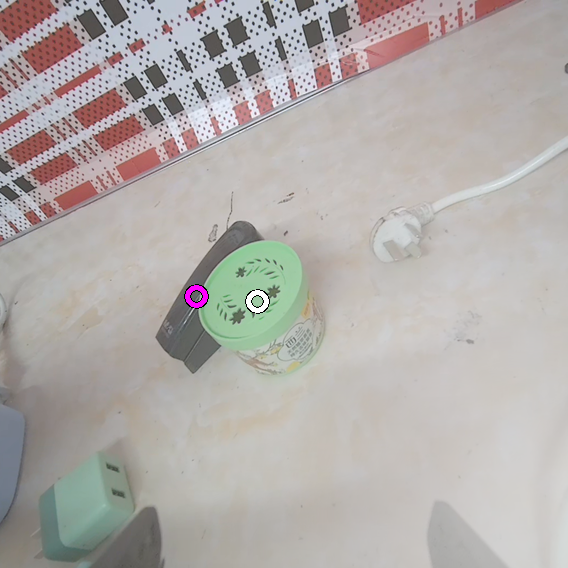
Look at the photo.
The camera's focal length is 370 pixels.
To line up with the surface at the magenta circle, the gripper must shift left.
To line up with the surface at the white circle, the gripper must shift left.
